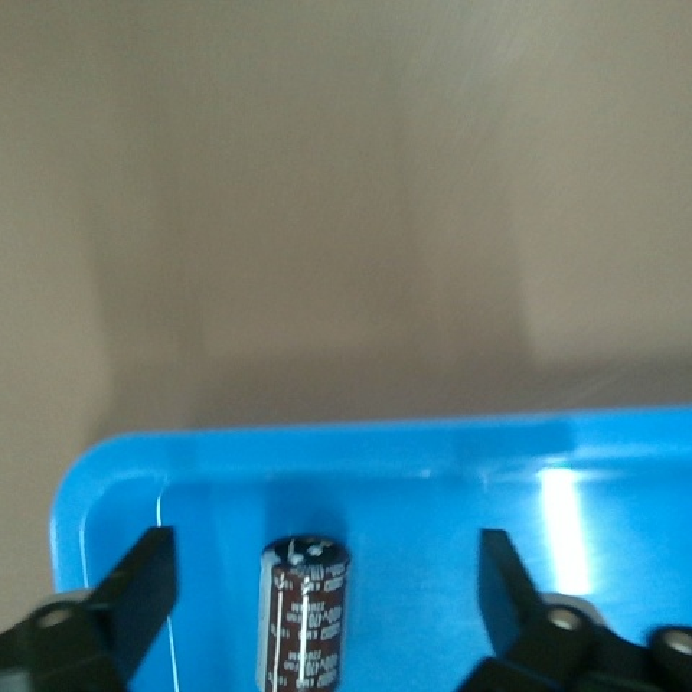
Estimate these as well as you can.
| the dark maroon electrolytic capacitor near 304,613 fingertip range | 0.03 m. |
